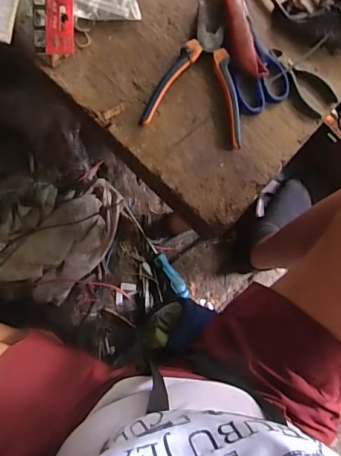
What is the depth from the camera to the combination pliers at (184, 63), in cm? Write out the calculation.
Opposite edges: (200, 0), (238, 149)
Actual size across the line of sight ≈ 20.1 cm
Size in the image = sqrt((238 - 200)^2 + (149 - 0)^2) = 154 px
Focal length ≈ 420 px
Distance from the camera = focal length * actual size / size in the image = 420 * 20.1 / 154 = 54.8 cm
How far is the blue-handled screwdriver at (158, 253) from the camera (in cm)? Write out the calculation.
Opposite edges: (125, 202), (189, 298)
Actual size across the line of sight ≈ 22.9 cm
Size in the image = sqrt((189 - 125)^2 + (298 - 202)^2) = 115 px
Distance from the camera = focal length * actual size / size in the image = 420 * 22.9 / 115 = 83.6 cm
